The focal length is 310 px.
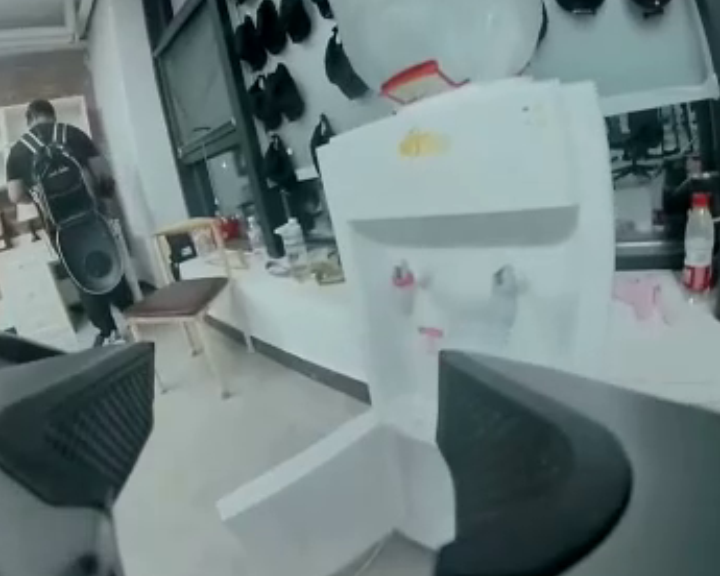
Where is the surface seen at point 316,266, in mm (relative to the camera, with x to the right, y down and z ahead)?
(-161, -79, 1190)

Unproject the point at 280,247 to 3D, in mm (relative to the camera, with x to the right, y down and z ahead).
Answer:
(-385, -191, 1520)

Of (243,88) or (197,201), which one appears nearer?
(243,88)

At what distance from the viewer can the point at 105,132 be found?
2024 mm

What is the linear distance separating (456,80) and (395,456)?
59.0 cm

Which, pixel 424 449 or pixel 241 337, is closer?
pixel 424 449

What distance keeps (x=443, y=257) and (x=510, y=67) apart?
0.229 m

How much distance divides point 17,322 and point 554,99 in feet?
10.285

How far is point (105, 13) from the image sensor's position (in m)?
1.283

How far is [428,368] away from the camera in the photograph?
0.455 m

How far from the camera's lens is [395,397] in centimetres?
50.0

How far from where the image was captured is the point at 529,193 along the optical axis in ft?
0.839

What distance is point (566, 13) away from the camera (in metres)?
0.565

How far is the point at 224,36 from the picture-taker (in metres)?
1.075

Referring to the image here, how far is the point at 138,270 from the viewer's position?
2.578 metres

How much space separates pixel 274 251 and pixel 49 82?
2.844 meters

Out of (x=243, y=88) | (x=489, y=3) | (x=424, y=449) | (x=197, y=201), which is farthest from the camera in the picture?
(x=197, y=201)

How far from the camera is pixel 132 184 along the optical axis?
6.273 ft

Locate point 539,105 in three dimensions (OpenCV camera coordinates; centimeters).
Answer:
(15.1, -13.5, 21.8)

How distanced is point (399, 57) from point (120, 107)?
7.940 feet

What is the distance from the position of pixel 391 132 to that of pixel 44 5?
141.07 inches

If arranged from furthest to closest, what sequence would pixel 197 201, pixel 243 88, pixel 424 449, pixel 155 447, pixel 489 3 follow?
pixel 197 201 → pixel 243 88 → pixel 155 447 → pixel 424 449 → pixel 489 3
